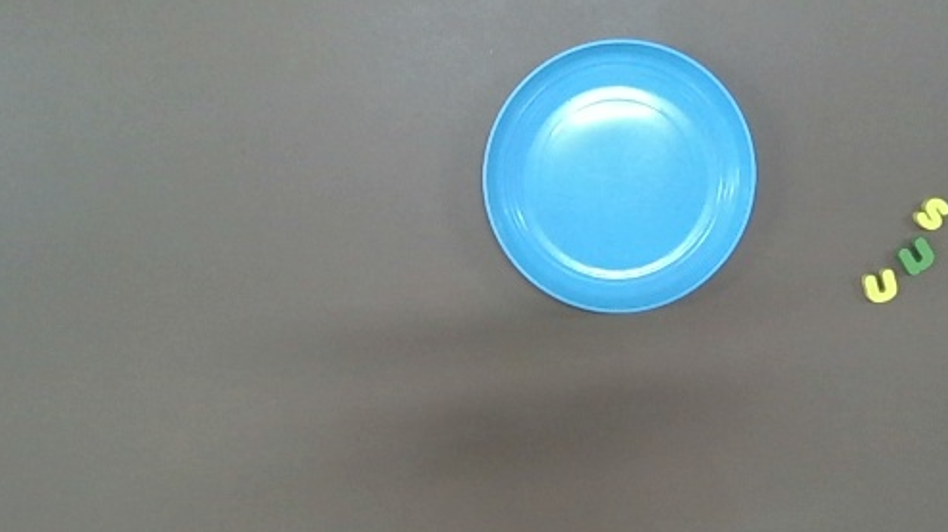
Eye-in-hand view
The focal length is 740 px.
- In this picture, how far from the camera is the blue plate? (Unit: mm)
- about 554 mm
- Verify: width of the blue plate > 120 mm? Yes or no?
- yes
